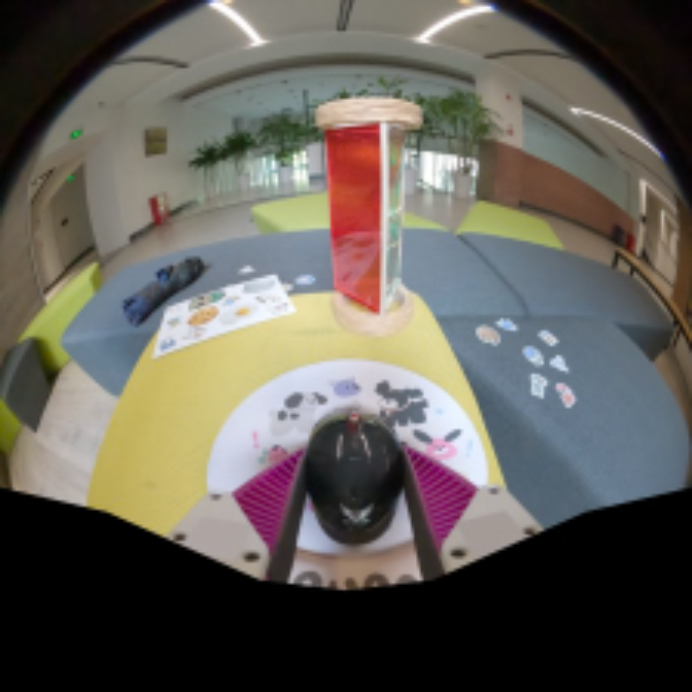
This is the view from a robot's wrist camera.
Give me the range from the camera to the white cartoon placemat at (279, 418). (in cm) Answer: 23.0
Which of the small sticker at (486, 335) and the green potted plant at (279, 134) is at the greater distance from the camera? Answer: green potted plant
